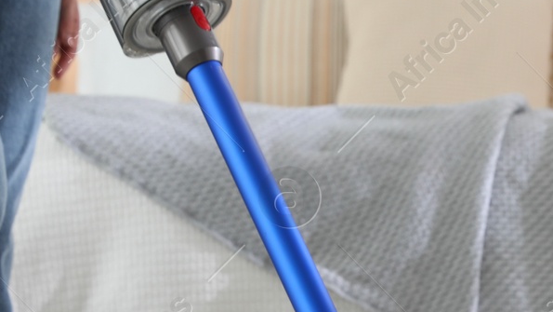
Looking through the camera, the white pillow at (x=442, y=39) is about 3.82 meters away.
